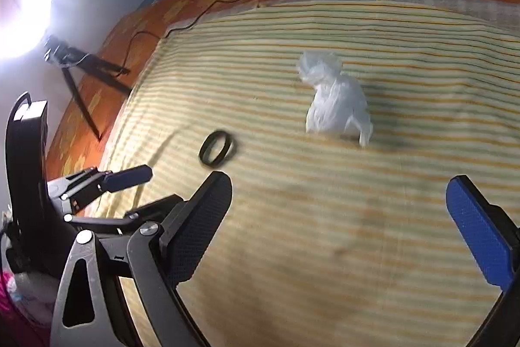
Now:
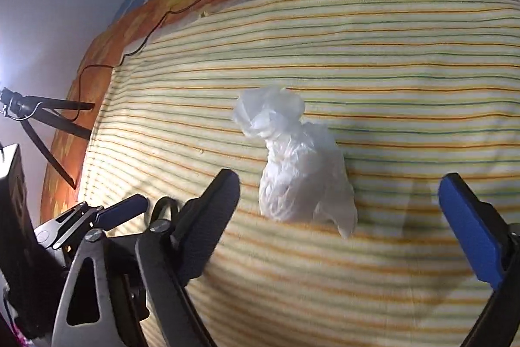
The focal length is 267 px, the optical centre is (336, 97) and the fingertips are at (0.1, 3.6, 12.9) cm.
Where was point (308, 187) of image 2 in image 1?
[344, 108]
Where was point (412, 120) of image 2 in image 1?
[407, 84]
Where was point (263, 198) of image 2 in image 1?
[312, 117]
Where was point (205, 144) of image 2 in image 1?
[259, 94]
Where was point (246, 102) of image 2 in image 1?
[307, 58]
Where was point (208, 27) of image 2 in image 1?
[262, 15]
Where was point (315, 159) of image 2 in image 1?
[350, 92]
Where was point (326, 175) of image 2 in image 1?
[356, 103]
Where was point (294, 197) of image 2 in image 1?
[335, 112]
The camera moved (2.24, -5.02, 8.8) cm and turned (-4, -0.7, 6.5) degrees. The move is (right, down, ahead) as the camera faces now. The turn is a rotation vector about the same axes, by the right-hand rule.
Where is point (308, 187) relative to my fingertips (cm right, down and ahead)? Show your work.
In image 1: (344, 108)
Lens distortion: small
With the camera's turn undone = (344, 108) rotated by (4, 0.7, -6.5) degrees = (347, 88)
Parallax in y = 88 − 187 = -99 px
Pixels from centre = 88 − 97 = -9 px
Depth = (focal length × move down − pixels from centre × move ahead) / parallax = (267 × (-5.02) − (-9) × 8.8) / (-99) = (-1340.34 − (-79.2)) / (-99) = -1261.14 / (-99) = 12.7 cm
Right of the camera ≈ -1.4 cm
Down from the camera ≈ 4.5 cm
Offset = (right, down, depth) − fingertips = (-1.4, 4.5, 12.7) − (0.1, 3.6, 12.9) = (-1.5, 0.9, -0.2) cm
Between the fingers? yes
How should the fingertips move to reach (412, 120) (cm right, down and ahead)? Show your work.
In image 1: (407, 84)
Lens distortion: small
With the camera's turn undone = (407, 84) rotated by (4, 0.7, -6.5) degrees = (408, 57)
Parallax in y = 57 − 120 = -63 px
Pixels from centre = 57 − 97 = -40 px
Depth = (focal length × move down − pixels from centre × move ahead) / parallax = (267 × (-5.02) − (-40) × 8.8) / (-63) = (-1340.34 − (-352)) / (-63) = -988.34 / (-63) = 15.7 cm
Right of the camera = (x − centre x) × depth / focal length = (412 − 336) × 15.7 / 267 = 4.5 cm
Down from the camera = (y − centre y) × depth / focal length = (120 − 97) × 15.7 / 267 = 1.4 cm
Offset = (right, down, depth) − fingertips = (4.5, 1.4, 15.7) − (0.1, 3.6, 12.9) = (4.4, -2.2, 2.8) cm
Between the fingers? no
